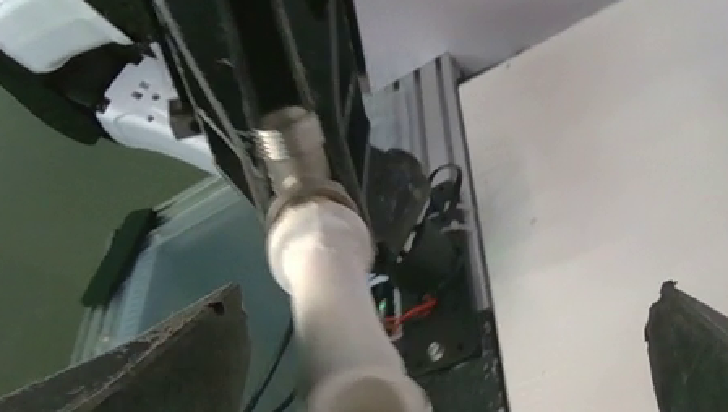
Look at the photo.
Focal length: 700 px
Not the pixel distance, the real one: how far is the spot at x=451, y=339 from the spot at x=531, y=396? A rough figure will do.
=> 0.09m.
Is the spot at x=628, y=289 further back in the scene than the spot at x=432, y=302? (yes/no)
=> No.
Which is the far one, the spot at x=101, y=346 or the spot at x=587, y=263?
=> The spot at x=101, y=346.
